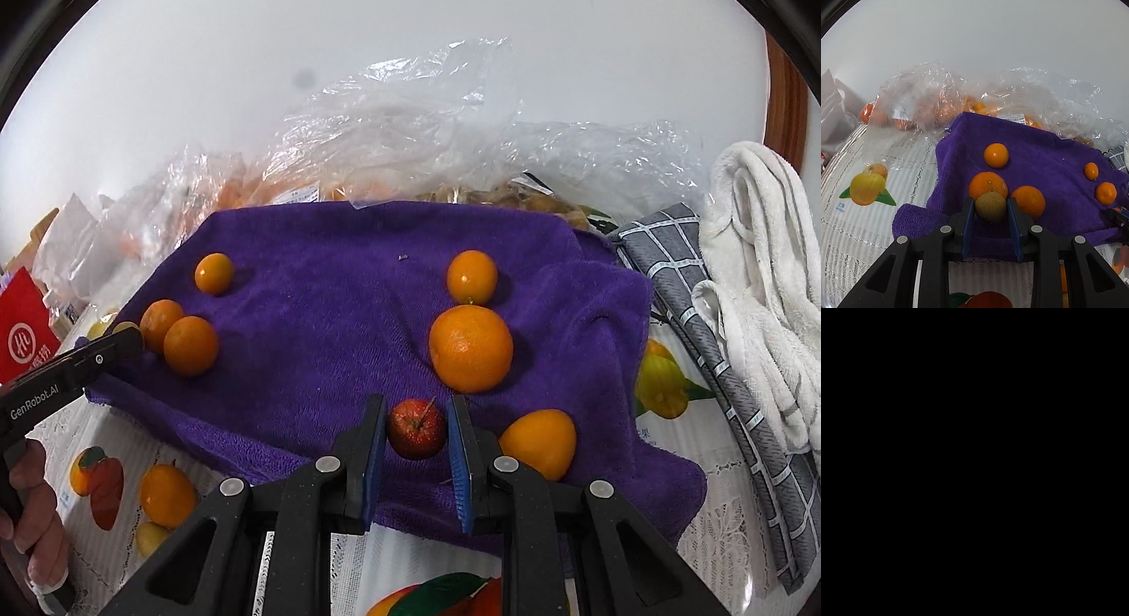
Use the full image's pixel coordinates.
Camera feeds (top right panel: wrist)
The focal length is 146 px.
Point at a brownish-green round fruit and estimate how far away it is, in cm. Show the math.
Position in the image: (990, 206)
Edge pixels: (990, 191), (990, 222)
Size in the image = 222 − 191 = 31 px
Real size ≈ 2.5 cm
Distance from the camera = focal length × real size / size in the image = 146 × 2.5 / 31 = 11.8 cm
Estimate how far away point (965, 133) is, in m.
0.204
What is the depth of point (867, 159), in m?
0.155
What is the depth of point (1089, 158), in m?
0.281
